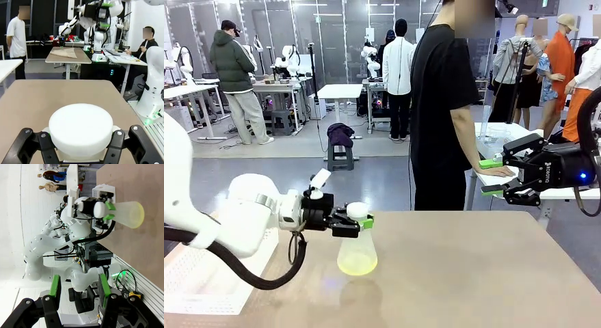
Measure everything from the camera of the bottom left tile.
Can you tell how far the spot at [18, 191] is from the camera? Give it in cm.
374 cm
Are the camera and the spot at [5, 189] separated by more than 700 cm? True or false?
false
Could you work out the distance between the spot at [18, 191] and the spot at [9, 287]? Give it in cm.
327 cm
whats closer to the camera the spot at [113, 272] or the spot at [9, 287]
the spot at [113, 272]
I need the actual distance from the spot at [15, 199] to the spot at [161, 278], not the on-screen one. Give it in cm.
467 cm
